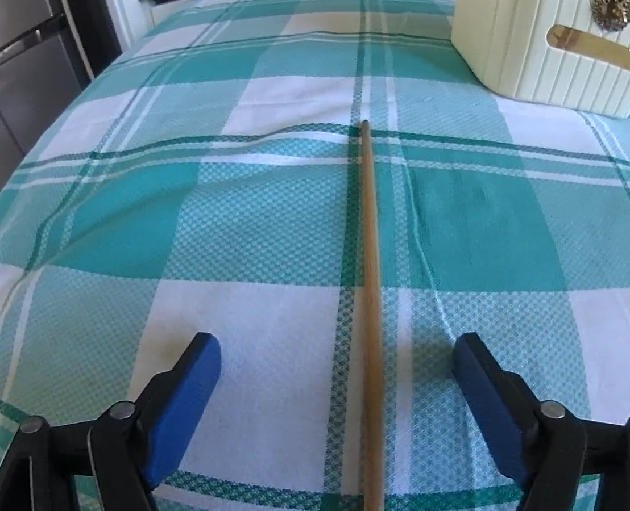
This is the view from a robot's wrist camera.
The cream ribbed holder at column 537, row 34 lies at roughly 15.9 centimeters from the camera.
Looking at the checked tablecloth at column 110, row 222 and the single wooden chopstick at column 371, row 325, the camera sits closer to the single wooden chopstick.
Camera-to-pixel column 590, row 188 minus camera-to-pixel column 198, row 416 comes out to 6.1 centimeters.
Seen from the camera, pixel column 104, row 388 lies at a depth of 11.4 centimeters.
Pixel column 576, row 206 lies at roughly 14.7 centimeters from the camera.
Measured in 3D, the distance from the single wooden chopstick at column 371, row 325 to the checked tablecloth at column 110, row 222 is 14.0 centimeters.
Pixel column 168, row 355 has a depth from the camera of 12.2 centimeters.
